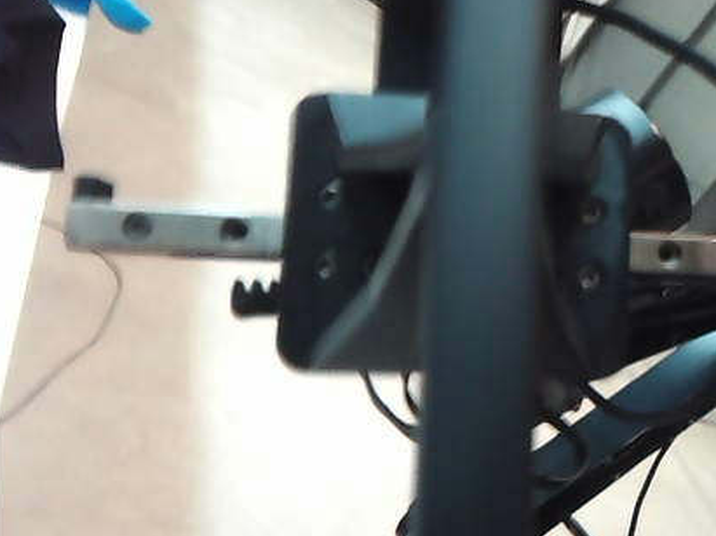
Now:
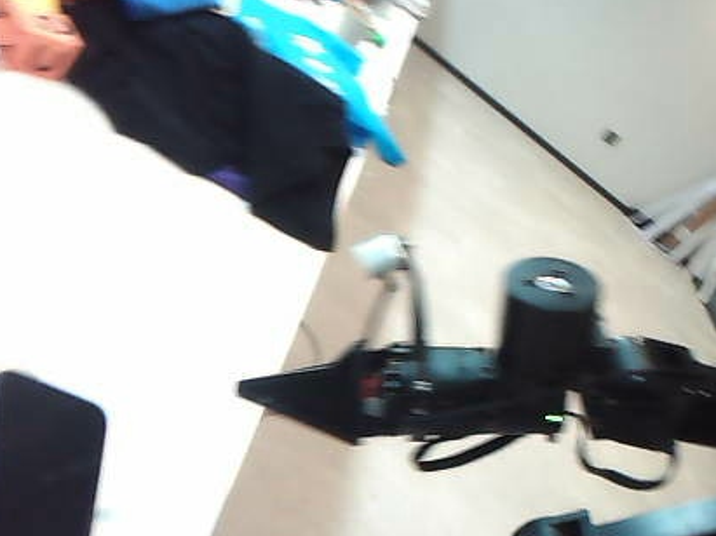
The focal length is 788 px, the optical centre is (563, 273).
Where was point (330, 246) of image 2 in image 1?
[59, 160]
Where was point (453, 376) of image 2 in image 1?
moved
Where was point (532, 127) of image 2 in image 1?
out of view
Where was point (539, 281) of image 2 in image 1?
moved
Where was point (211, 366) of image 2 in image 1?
out of view
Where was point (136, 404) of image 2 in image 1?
out of view
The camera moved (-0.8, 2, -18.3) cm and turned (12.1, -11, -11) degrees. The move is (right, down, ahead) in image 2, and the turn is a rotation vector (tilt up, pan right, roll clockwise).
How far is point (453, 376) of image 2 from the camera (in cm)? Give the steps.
Same point in image 1: it moved, so can't triangulate
Estimated depth ~ 49.1 cm
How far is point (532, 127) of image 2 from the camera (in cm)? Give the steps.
Same point in image 1: out of view, so can't triangulate
Estimated depth ~ 503.0 cm
